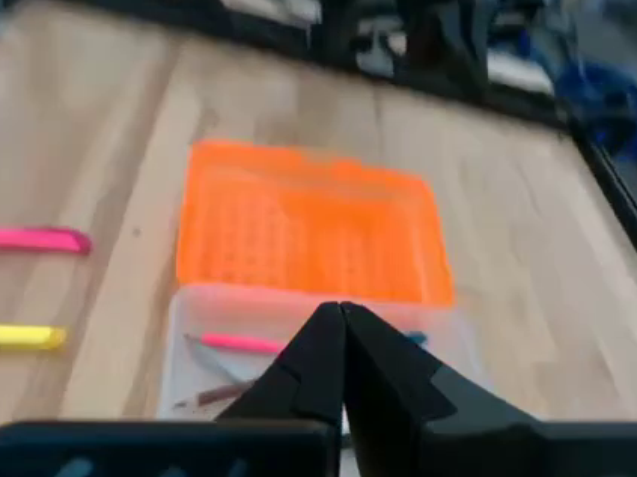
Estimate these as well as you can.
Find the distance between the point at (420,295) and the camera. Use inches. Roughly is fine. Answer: It's roughly 16 inches from the lens.
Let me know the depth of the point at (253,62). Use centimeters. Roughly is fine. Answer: It's roughly 58 centimeters from the lens.
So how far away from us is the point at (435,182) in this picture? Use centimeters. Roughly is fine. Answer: 54 centimeters.
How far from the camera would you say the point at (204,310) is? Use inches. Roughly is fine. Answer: That's 13 inches.
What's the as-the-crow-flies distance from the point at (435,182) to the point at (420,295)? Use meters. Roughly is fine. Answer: ~0.17 meters
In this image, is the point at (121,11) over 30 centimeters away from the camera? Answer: yes
